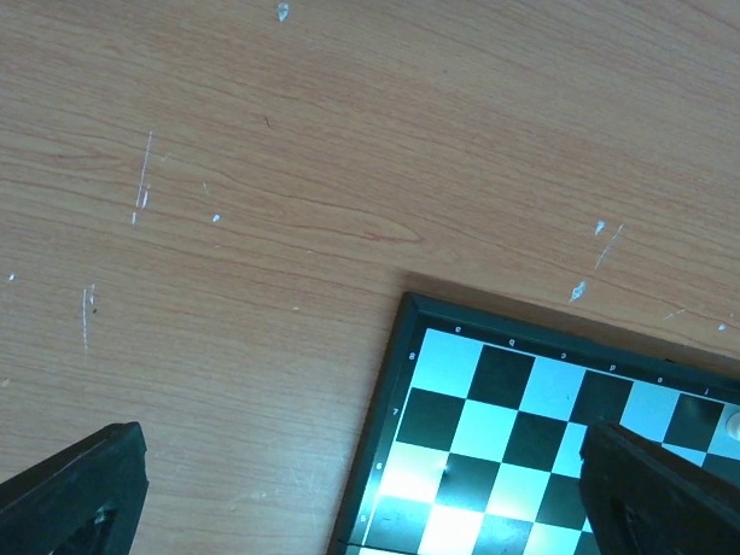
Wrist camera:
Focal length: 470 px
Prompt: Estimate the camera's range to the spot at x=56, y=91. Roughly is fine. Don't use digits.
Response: Two hundred twenty millimetres.

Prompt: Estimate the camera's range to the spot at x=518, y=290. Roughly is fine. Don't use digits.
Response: Two hundred sixty-nine millimetres.

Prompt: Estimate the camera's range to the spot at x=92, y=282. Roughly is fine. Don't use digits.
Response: Two hundred thirty-four millimetres.

